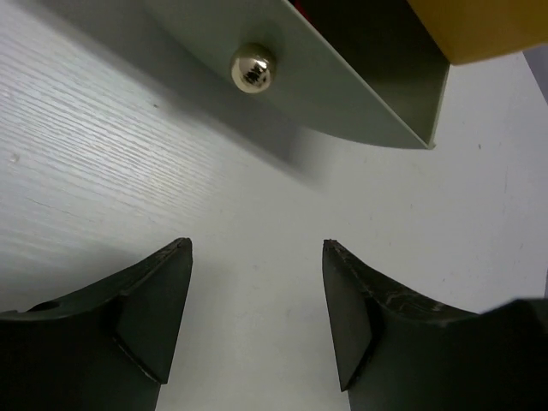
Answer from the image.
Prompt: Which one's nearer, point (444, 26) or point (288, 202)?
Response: It's point (444, 26).

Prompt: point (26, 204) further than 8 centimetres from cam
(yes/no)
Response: yes

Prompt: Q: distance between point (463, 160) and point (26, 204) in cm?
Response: I get 45.9 centimetres.

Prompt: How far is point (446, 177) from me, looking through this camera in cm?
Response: I'd say 40.3 centimetres.

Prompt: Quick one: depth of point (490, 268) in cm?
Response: Close to 48.8 centimetres.

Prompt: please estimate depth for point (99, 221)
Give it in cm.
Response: Depth: 17.9 centimetres.

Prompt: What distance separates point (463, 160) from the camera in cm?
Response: Roughly 42.8 centimetres from the viewpoint.

